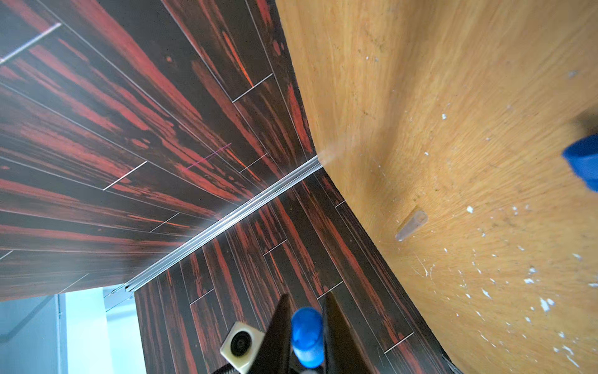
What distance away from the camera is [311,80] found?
14.86 inches

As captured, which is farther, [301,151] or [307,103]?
[301,151]

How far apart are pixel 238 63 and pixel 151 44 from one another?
141 millimetres

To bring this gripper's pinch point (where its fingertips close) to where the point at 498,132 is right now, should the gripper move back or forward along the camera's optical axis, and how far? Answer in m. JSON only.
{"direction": "forward", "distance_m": 0.025}

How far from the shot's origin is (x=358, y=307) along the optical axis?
715 millimetres

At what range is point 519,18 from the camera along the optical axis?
0.09 metres

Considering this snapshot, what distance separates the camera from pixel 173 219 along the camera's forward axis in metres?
0.69

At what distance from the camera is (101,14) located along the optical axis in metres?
0.26

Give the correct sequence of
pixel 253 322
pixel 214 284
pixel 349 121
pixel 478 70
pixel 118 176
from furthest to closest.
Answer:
1. pixel 214 284
2. pixel 253 322
3. pixel 118 176
4. pixel 349 121
5. pixel 478 70

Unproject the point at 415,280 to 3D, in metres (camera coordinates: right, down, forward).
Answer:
(0.246, 0.192, 0.454)

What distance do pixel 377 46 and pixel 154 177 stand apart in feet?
1.81

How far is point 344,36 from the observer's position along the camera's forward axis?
21.1 centimetres

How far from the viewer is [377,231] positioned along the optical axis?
54.8cm

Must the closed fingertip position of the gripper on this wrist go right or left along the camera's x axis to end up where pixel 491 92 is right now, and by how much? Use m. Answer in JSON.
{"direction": "right", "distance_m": 0.101}

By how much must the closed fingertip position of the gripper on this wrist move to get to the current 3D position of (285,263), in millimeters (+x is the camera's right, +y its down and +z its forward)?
(-67, 232, 713)

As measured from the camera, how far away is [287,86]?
1.686ft

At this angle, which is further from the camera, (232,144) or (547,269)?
(232,144)

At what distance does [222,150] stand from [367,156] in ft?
1.31

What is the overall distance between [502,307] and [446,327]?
292mm

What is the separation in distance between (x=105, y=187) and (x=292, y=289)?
0.62m

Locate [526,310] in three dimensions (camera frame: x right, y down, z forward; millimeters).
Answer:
(195, 103, 182)

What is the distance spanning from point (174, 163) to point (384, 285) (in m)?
0.73

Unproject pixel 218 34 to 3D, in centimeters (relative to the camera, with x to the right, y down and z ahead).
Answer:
(-14.4, -23.8, 35.5)

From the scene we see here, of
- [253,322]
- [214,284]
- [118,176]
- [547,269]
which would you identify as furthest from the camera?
[214,284]

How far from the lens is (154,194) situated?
55.7 centimetres

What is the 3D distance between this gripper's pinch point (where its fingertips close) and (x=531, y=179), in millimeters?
140

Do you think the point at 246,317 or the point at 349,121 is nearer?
the point at 349,121
